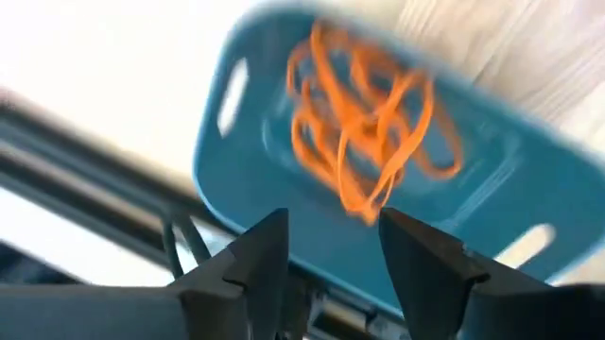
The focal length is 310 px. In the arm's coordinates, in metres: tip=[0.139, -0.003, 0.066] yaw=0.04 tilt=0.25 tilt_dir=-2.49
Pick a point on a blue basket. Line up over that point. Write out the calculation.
Blue basket: pixel (526, 184)
Going straight down, the gripper lands at: (349, 152)
Offset right in the image ≈ 0.091 m
Offset up in the image ≈ -0.012 m
Image right, in the arm's axes = (cos(yaw), sin(yaw)) = (cos(0.04), sin(0.04)) = (0.999, 0.040)
Image up, in the arm's axes = (-sin(yaw), cos(yaw)) = (-0.040, 0.999)
Move = offset right × image right + offset up × image up = 0.091 × (0.999, 0.040) + (-0.012) × (-0.040, 0.999) = (0.091, -0.008) m
Goal = tip + move = (0.139, -0.003) + (0.091, -0.008) = (0.230, -0.011) m
Length of the move = √(0.091² + (-0.008)²) = 0.091 m
Lined up already (within 0.02 m)? 0.091 ≥ 0.02, so no
